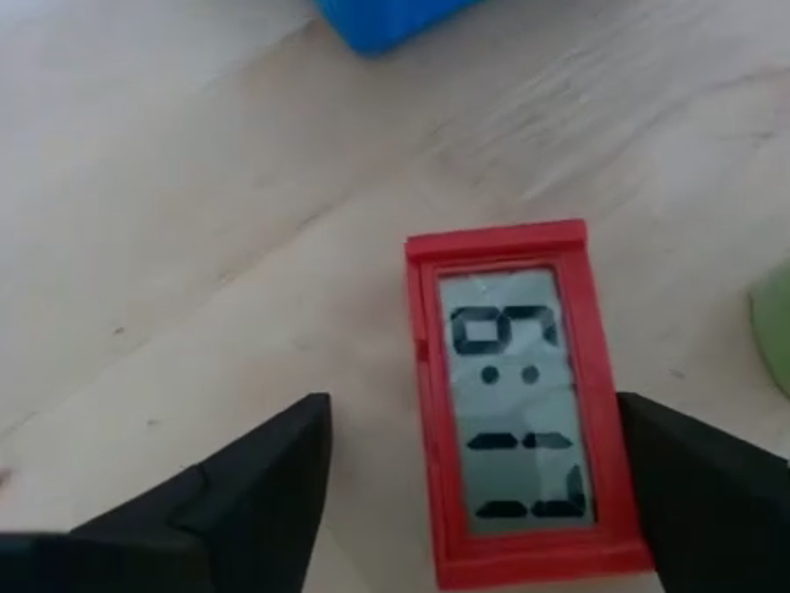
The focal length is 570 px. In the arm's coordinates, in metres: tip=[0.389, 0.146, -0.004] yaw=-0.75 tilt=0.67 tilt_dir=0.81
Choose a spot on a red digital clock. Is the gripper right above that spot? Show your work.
Red digital clock: pixel (523, 403)
Spot straight below the gripper: (465, 411)
Offset right in the image: about 0.007 m
Offset up in the image: about -0.002 m
Image right, in the arm's axes = (cos(yaw), sin(yaw)) = (cos(-0.75), sin(-0.75)) = (0.732, -0.682)
Image up, in the arm's axes = (-sin(yaw), cos(yaw)) = (0.682, 0.732)
Move = offset right * image right + offset up * image up = 0.007 * (0.732, -0.682) + (-0.002) * (0.682, 0.732) = (0.004, -0.006) m
Target = tip + move = (0.389, 0.146) + (0.004, -0.006) = (0.393, 0.140) m
Length of the move = sqrt(0.004^2 + (-0.006)^2) = 0.007 m
Lined up (within 0.02 m)? 0.007 < 0.02, so yes
